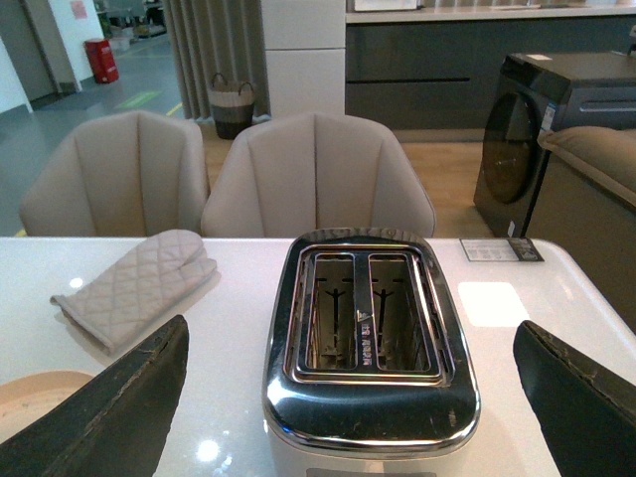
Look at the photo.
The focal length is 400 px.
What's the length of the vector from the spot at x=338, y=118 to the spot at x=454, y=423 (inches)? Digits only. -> 30.1
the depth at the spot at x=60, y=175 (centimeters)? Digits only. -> 93.1
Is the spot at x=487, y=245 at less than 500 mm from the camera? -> nope
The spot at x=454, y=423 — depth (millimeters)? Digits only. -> 246
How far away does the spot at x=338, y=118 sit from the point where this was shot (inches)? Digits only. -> 35.4
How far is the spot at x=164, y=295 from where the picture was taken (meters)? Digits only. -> 0.598
